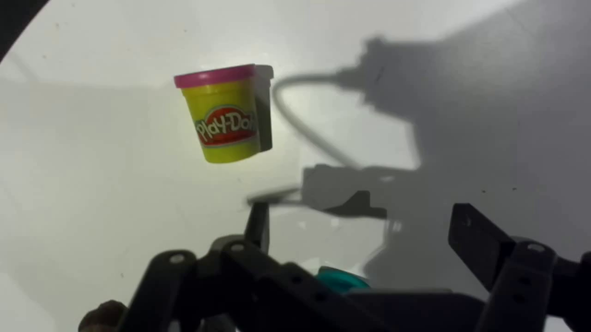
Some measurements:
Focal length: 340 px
* **distance from camera to the pink-lidded can at (226,120):** 19.9 cm.
* **distance camera to the spot at (572,177):** 22.5 cm.
* **camera-to-spot at (53,259) distance:** 28.4 cm.
* **the pink-lidded can at (226,120) distance from the spot at (53,259):** 21.1 cm.
* **the spot at (153,240) depth (from camera):** 26.9 cm.
* **the spot at (569,209) camera range:** 23.0 cm.
* **the spot at (28,154) distance from the spot at (569,209):** 39.7 cm.
* **the spot at (418,142) → the spot at (572,177) length:** 10.3 cm.
